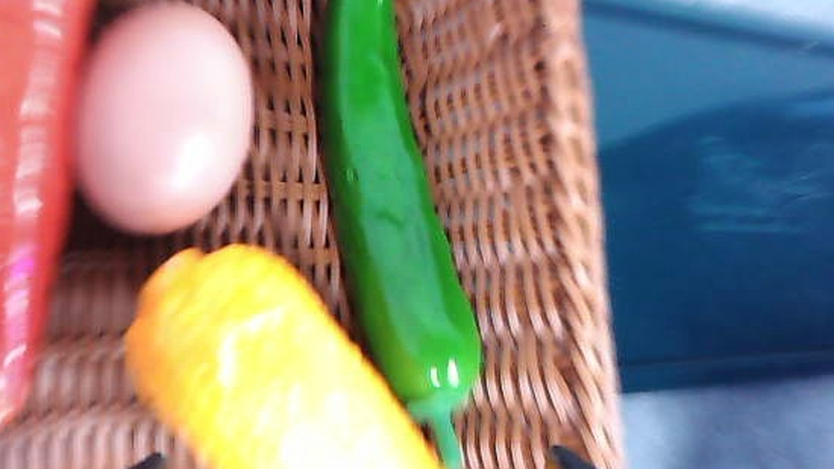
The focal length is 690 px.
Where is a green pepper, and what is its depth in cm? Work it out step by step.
Location: (396, 228)
Edges: (334, 222), (432, 201)
Apparent span = √((432 - 334)² + (222 - 201)²) = 100 px
Real span ≈ 2.9 cm
Depth = focal length · real span / apparent span = 690 · 2.9 / 100 = 20.0 cm
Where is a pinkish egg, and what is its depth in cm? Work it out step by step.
Location: (163, 114)
Edges: (155, 233), (173, 2)
Apparent span = √((173 - 155)² + (233 - 2)²) = 232 px
Real span ≈ 5.6 cm
Depth = focal length · real span / apparent span = 690 · 5.6 / 232 = 16.7 cm
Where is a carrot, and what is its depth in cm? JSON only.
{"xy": [0, 167], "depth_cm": 15.4}
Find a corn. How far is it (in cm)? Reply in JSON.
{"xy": [319, 448], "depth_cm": 16.1}
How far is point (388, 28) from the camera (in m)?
0.202
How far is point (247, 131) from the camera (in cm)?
17.8
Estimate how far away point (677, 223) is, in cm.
28.1
